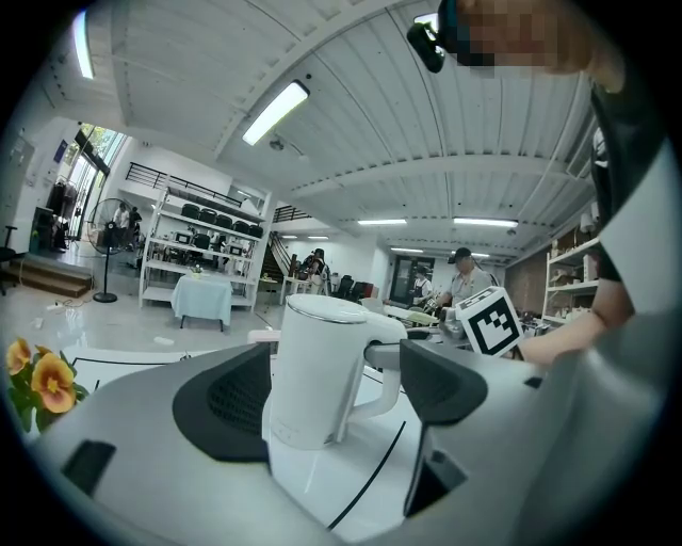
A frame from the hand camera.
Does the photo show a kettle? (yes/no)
yes
